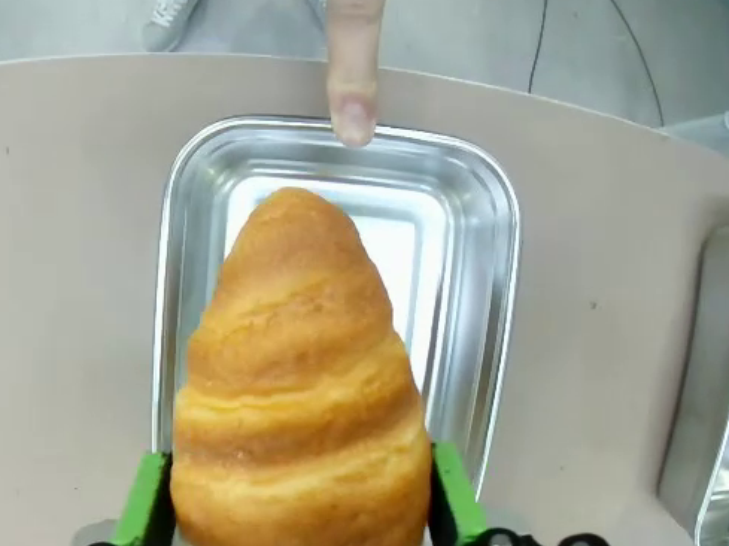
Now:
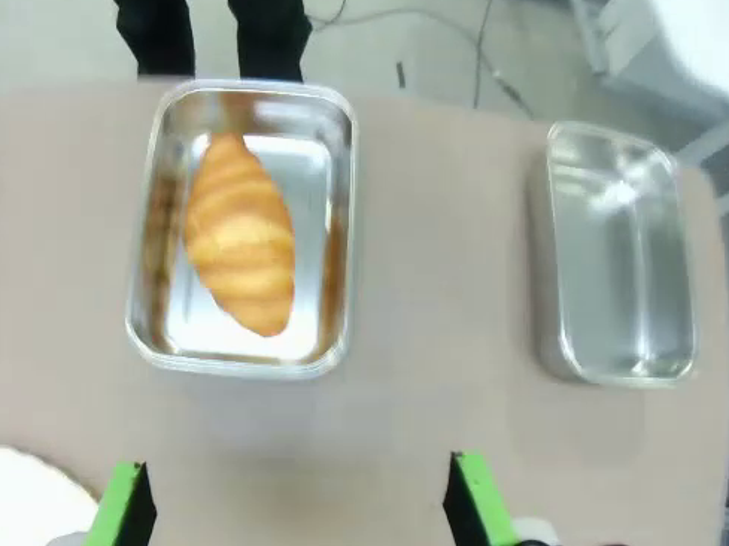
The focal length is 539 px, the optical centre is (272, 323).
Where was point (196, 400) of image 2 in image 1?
out of view
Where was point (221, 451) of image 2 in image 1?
out of view
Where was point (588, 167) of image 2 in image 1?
out of view
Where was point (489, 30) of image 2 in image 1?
out of view
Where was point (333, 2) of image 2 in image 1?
out of view
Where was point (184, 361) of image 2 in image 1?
out of view
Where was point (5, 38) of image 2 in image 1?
out of view
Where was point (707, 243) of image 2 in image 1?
out of view
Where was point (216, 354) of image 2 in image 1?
hidden
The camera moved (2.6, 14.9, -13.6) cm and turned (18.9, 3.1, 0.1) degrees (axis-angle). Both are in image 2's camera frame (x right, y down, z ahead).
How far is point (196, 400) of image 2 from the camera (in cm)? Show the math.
Same point in image 1: out of view, so can't triangulate
Estimated depth ≈ 34.7 cm
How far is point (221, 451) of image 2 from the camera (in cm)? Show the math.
Same point in image 1: out of view, so can't triangulate
Estimated depth ≈ 34.2 cm
